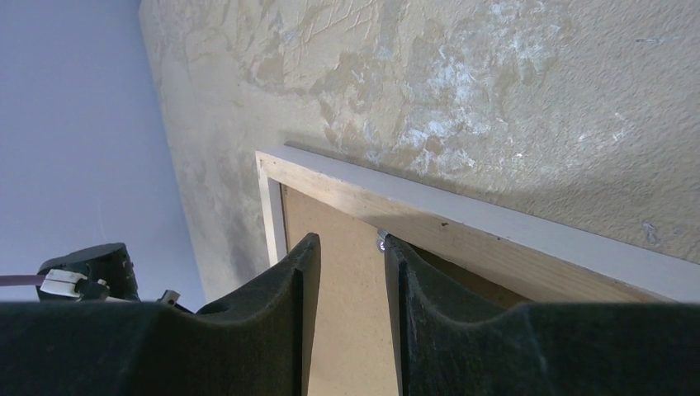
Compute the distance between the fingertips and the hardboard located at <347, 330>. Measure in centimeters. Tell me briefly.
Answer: I'd put it at 7.8cm.
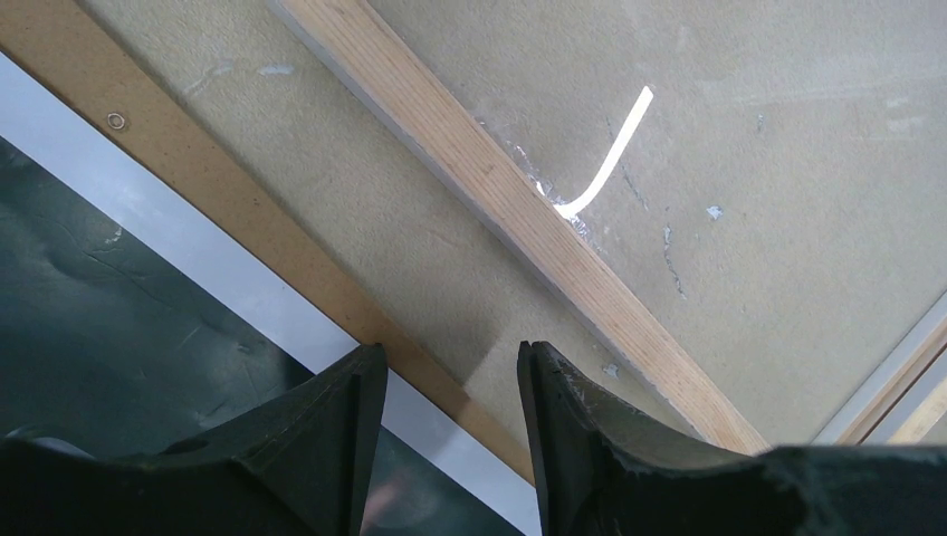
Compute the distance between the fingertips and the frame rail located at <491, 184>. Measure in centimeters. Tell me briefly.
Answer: I'd put it at 5.4cm.
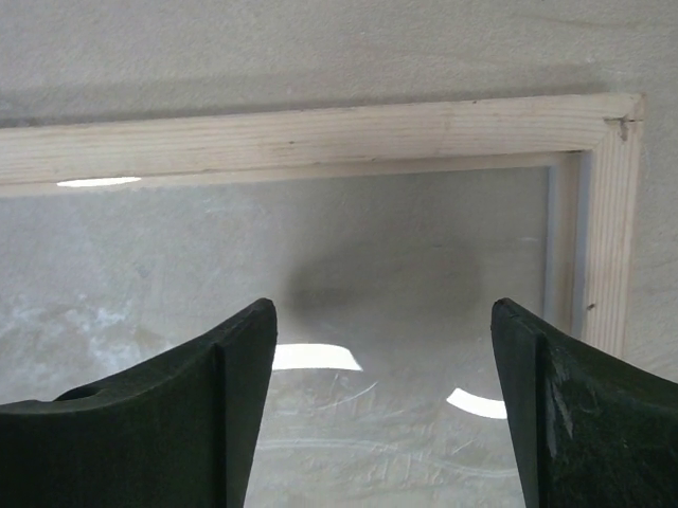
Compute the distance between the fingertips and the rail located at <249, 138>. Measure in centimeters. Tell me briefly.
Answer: I'd put it at 6.9cm.
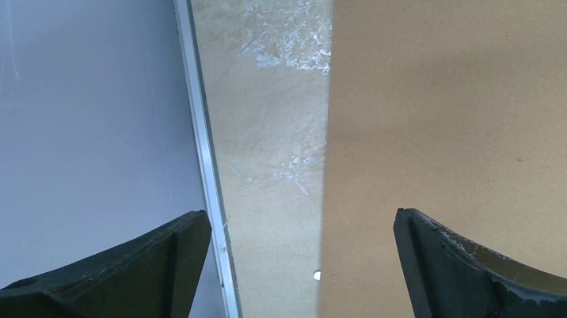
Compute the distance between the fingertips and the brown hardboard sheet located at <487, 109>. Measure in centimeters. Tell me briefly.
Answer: I'd put it at 19.0cm.
